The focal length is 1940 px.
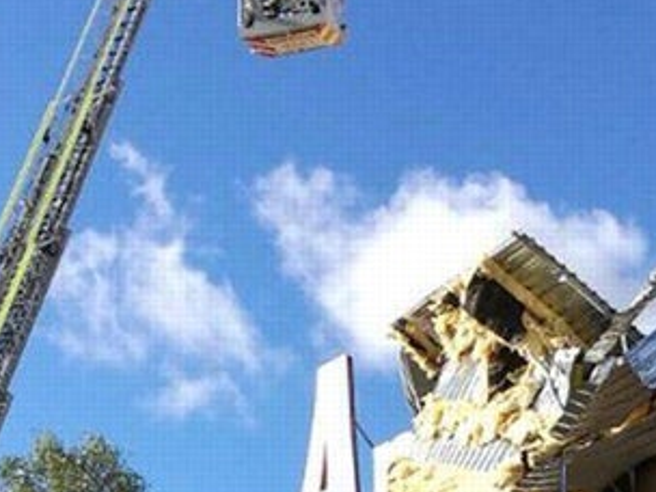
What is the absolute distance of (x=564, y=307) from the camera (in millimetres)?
25637

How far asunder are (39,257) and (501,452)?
22.3ft

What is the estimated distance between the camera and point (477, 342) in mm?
27163

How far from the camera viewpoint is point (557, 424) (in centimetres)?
2409

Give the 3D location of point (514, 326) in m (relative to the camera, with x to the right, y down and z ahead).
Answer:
(2.56, 1.11, 26.66)

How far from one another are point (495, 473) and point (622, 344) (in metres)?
2.72

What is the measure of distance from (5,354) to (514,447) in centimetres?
700

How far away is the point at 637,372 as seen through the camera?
76.4 ft

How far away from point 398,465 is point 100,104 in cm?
695

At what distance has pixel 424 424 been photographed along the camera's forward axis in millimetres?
27426

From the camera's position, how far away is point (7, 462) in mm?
30174

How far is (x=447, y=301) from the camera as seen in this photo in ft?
90.7

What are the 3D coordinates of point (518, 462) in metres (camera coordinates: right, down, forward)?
(2.45, 2.78, 24.86)

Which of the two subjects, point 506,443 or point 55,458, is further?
point 55,458

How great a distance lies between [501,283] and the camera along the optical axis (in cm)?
2582

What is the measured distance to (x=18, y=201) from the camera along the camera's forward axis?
22969mm

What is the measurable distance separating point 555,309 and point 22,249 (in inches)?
286

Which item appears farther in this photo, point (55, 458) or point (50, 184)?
point (55, 458)

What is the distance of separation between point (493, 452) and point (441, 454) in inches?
48.3

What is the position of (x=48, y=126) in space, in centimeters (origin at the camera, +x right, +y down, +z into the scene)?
(-340, -146, 2363)
